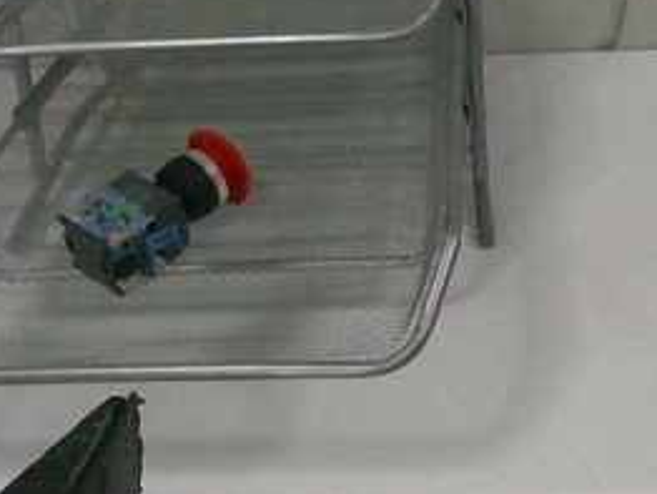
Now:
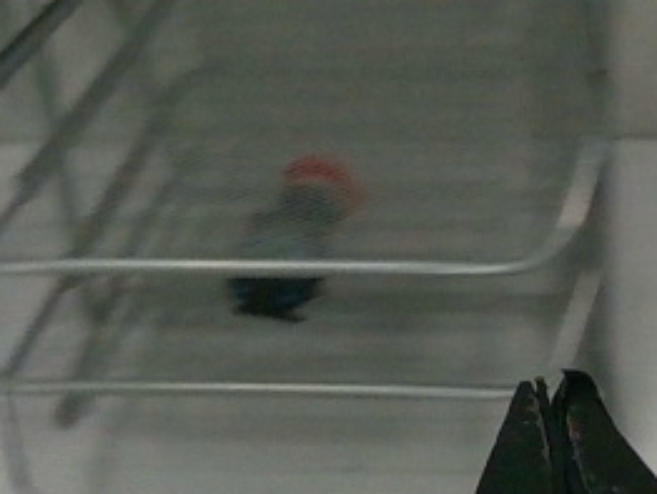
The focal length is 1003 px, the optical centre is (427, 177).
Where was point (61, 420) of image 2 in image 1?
[14, 247]
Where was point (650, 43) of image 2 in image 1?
out of view
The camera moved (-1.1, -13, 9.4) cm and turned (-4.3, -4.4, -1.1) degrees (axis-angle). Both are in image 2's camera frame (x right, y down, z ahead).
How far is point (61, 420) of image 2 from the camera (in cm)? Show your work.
Match in image 1: (14, 247)
Lens distortion: small
Without the rotation = (14, 247) rotated by (4.3, 4.4, 1.1) degrees = (102, 164)
Shift in y = 164 - 420 = -256 px
Pixels from centre = 164 - 177 = -13 px
Depth = (focal length · move down - pixels from centre · move ahead) / shift = (1003 · (-13) - (-13) · 9.4) / (-256) = (-13039 - (-122.2)) / (-256) = -12916.8 / (-256) = 50.5 cm
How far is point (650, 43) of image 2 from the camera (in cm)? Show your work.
Match in image 1: out of view, so can't triangulate
Depth by eye ≈ 63.4 cm
